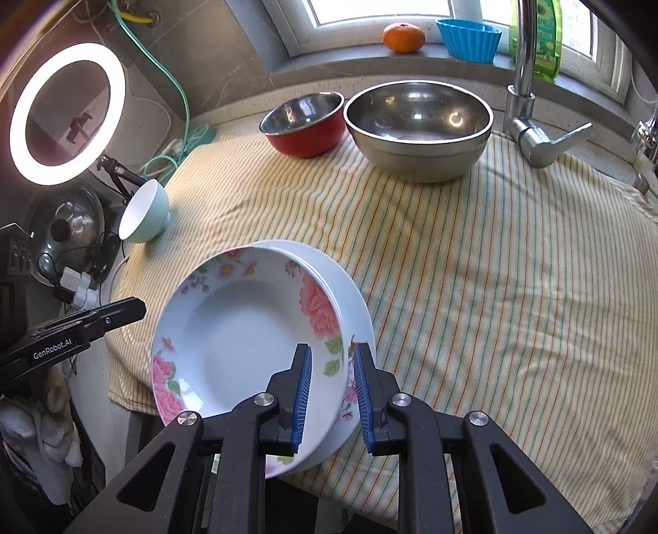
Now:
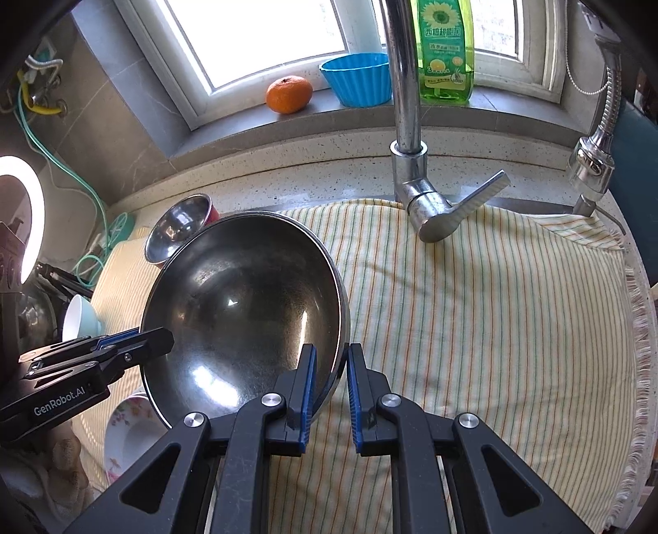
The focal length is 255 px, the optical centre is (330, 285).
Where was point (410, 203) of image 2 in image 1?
[520, 133]
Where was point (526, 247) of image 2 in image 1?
[601, 194]
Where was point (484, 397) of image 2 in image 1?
[582, 292]
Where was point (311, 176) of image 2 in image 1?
hidden
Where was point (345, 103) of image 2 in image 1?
[455, 55]
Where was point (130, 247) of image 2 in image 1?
[216, 147]
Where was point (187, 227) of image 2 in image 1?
[307, 119]
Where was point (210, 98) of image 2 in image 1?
[315, 31]
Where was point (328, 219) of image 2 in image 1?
hidden
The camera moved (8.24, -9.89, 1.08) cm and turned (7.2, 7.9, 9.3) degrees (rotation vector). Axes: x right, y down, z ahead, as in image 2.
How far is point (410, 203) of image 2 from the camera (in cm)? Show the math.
Match in image 1: (520, 133)
Lens distortion: too large to triangulate
Depth by eye ≈ 22.2 cm
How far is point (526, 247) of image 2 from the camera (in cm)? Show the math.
Match in image 1: (601, 194)
Lens distortion: too large to triangulate
Depth by eye ≈ 20.4 cm
